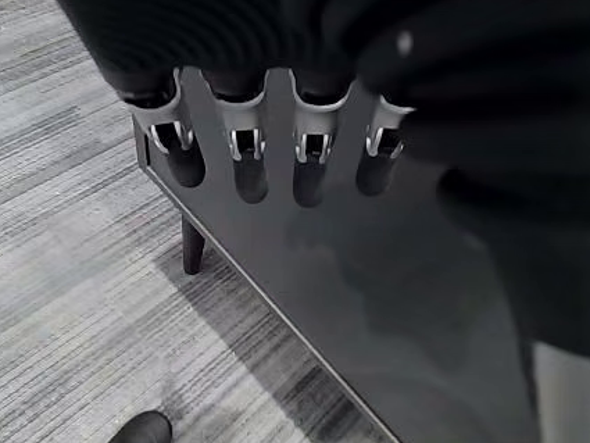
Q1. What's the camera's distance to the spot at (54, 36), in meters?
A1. 0.885

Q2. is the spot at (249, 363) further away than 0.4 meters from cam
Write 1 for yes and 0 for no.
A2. 1

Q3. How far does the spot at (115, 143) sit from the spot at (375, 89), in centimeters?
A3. 80.4

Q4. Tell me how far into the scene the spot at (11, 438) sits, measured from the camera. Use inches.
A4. 20.9

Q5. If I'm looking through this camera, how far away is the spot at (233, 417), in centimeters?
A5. 59.1

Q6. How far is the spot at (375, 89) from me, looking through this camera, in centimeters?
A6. 7.9

